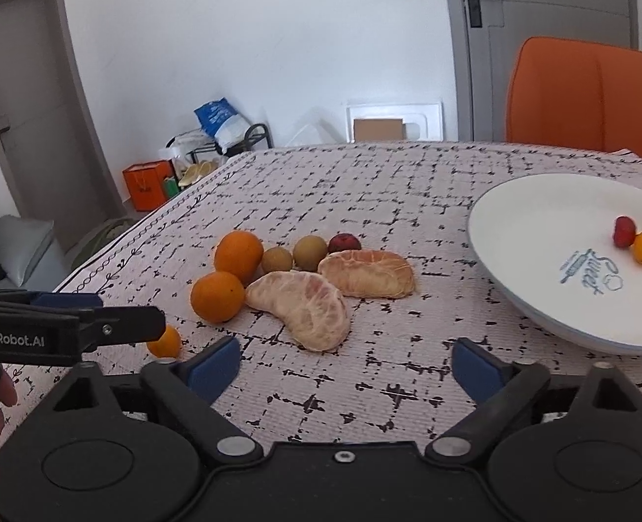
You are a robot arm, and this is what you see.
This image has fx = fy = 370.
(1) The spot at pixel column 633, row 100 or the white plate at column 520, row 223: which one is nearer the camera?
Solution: the white plate at column 520, row 223
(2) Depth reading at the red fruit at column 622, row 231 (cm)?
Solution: 21.6 cm
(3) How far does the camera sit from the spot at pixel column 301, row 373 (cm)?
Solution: 20.8 cm
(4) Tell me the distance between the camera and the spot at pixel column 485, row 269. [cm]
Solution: 19.5 cm
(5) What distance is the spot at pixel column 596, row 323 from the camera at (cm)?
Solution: 17.7 cm
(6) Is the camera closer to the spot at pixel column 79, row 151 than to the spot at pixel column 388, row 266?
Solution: no
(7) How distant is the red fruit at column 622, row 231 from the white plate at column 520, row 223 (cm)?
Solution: 9.0 cm
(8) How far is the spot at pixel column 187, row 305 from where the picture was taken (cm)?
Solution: 28.3 cm
